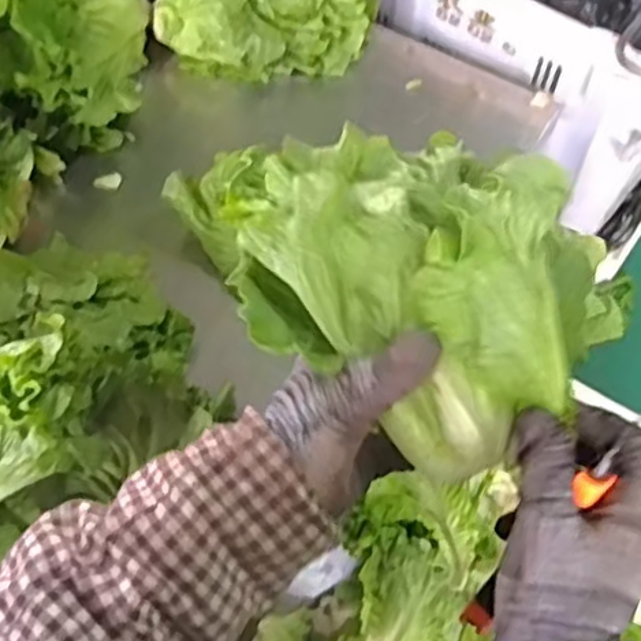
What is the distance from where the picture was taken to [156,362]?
62.5 cm

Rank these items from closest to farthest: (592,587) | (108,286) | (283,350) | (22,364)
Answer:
1. (592,587)
2. (283,350)
3. (22,364)
4. (108,286)

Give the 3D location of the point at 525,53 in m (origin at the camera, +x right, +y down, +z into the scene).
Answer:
(0.226, -0.293, 0.888)

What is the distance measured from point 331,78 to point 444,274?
56.2 centimetres

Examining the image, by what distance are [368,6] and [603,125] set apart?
28.7cm

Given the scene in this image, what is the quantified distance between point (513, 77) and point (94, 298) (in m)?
0.549

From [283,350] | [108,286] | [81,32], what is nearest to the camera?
[283,350]

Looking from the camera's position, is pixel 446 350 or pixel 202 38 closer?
pixel 446 350

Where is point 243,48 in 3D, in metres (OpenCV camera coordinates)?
(-0.078, -0.277, 0.831)

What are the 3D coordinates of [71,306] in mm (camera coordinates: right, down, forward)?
(-186, -10, 617)

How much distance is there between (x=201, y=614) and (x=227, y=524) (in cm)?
4.0

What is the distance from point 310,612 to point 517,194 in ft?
2.732

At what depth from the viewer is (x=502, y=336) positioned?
364 millimetres

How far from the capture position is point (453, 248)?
34.2cm

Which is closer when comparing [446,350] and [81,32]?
[446,350]

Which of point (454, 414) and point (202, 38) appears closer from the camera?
point (454, 414)

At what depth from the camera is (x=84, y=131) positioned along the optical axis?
0.784 metres

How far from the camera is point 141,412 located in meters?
0.587

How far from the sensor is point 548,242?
0.432 m

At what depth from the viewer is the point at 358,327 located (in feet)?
1.296

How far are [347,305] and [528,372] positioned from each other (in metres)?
0.091

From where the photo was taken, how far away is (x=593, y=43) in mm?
828

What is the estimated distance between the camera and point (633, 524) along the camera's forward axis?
1.163 feet
